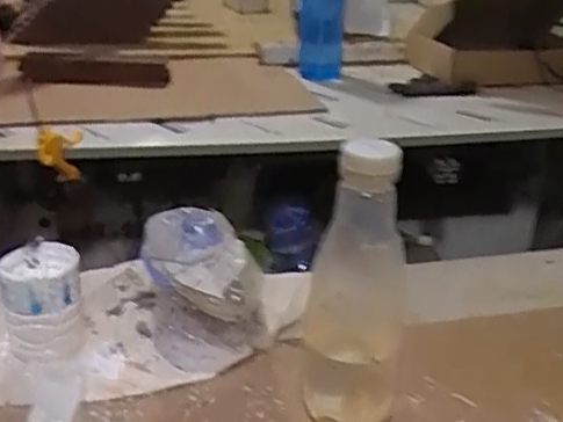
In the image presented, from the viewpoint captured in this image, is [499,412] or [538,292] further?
[538,292]

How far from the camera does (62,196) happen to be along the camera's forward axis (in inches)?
63.63

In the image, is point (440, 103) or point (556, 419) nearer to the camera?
point (556, 419)

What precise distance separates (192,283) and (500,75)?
3.976 ft

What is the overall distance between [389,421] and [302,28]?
1603 mm

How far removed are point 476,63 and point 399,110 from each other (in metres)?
0.220

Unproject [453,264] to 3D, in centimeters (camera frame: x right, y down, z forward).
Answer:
(19.5, 6.1, 79.5)

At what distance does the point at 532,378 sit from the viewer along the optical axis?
60.6 centimetres

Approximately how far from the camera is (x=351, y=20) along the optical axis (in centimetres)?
265.2

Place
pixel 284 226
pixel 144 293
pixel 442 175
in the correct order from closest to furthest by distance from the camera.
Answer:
1. pixel 144 293
2. pixel 442 175
3. pixel 284 226

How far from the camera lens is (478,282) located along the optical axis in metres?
0.763

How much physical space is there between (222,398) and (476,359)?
231 millimetres

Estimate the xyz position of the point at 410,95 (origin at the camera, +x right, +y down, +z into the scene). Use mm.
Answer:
(311, -279, 1688)

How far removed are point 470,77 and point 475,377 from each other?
3.818ft

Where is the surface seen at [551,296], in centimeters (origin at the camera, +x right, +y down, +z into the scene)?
(28.2, 8.9, 72.8)

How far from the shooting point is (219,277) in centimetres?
60.0

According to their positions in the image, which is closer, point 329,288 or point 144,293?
point 329,288

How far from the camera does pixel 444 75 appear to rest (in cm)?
179.0

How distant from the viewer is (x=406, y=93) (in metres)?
1.717

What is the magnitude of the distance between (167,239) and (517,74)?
4.013ft

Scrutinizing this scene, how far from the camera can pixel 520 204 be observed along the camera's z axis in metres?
1.816

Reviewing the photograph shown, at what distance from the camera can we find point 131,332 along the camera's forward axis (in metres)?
0.660

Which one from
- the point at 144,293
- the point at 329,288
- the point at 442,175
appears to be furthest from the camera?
the point at 442,175
